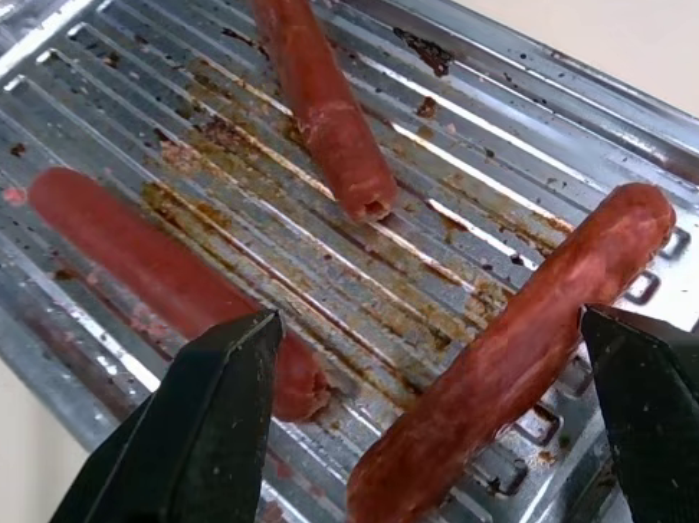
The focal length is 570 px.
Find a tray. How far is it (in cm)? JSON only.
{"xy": [120, 69], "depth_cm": 18.5}
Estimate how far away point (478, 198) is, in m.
0.150
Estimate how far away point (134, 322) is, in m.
0.153
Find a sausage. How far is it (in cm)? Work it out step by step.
Pixel: (499, 375)
Edge pixels: (472, 342), (535, 401)
Apparent size = √((535 - 472)² + (401 - 342)²) = 86 px
Actual size ≈ 1.8 cm
Depth = focal length · actual size / apparent size = 570 · 1.8 / 86 = 11.9 cm
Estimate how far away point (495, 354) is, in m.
0.121
